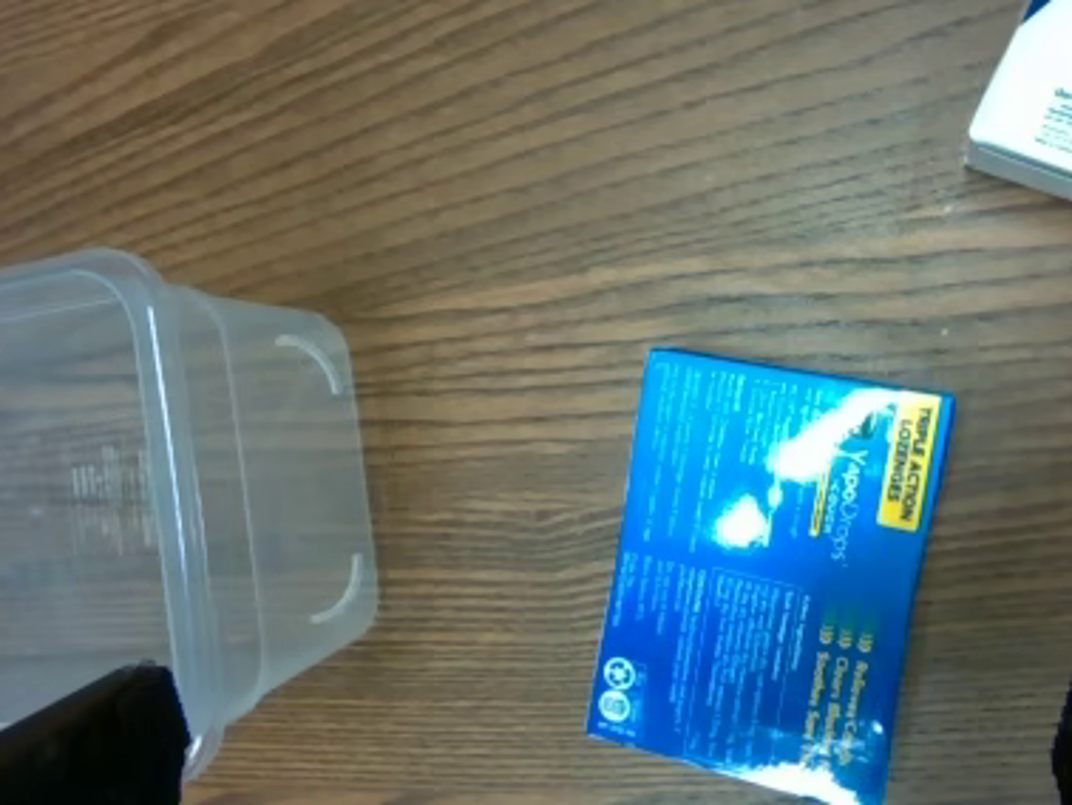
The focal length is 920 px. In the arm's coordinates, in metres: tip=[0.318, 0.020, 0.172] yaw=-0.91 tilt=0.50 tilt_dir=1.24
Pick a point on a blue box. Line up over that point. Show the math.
Blue box: pixel (789, 457)
Where the gripper would land: (775, 505)
Offset right in the picture ~ 0.003 m
Offset up in the picture ~ 0.013 m
Picture right, in the arm's axes = (cos(yaw), sin(yaw)) = (cos(-0.91), sin(-0.91)) = (0.614, -0.790)
Picture up, in the arm's axes = (-sin(yaw), cos(yaw)) = (0.790, 0.614)
Move = offset right * picture right + offset up * picture up = 0.003 * (0.614, -0.790) + 0.013 * (0.790, 0.614) = (0.012, 0.006) m
Target = tip + move = (0.318, 0.020) + (0.012, 0.006) = (0.330, 0.026) m
Distance to move = sqrt(0.012**2 + 0.006**2) = 0.013 m
Lined up before the move (within 0.02 m)? 0.013 < 0.02, so yes
